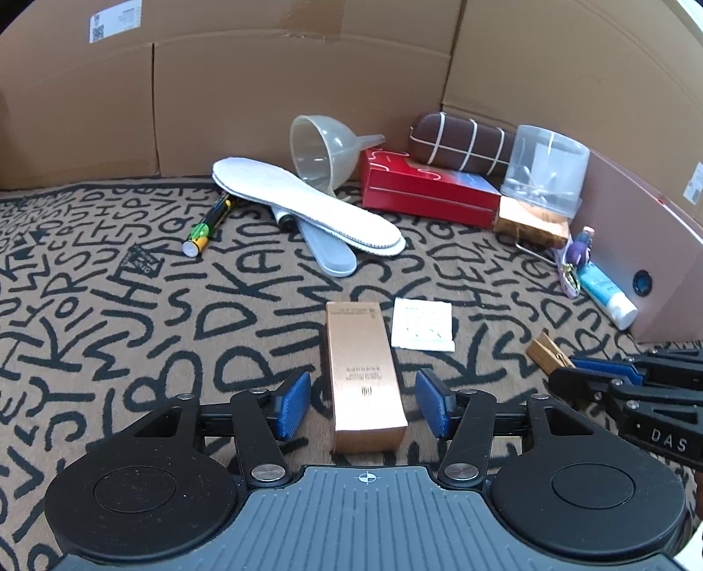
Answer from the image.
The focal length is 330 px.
Please tell me the depth of the copper box at <363, 374> as seen from the camera. Spell it out. Answer: six inches
Is the copper box at <363, 374> more than 2.2 inches wide, edge to edge? Answer: no
